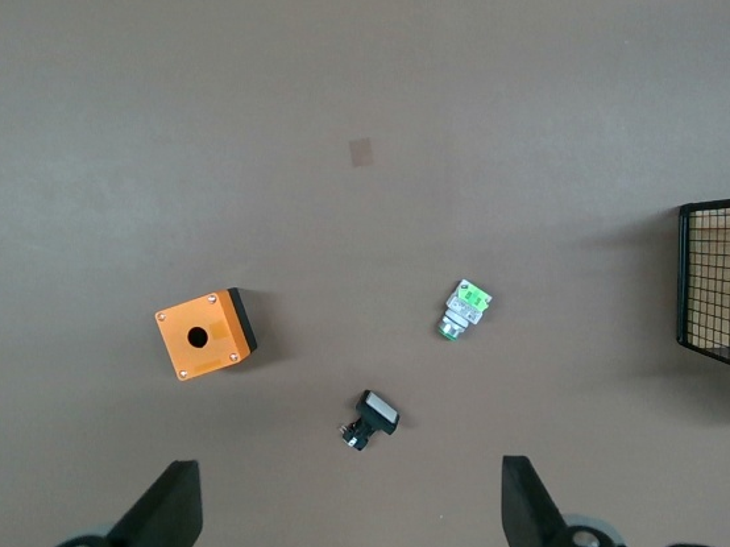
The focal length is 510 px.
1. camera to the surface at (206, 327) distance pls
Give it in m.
~0.532 meters
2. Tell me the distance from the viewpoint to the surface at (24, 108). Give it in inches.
~23.5 inches
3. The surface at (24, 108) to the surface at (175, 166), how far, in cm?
~18.7 centimeters
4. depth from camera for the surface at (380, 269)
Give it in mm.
~579 millimeters
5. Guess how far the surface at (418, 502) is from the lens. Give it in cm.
~59.9 centimeters
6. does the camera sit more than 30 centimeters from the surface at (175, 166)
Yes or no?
yes
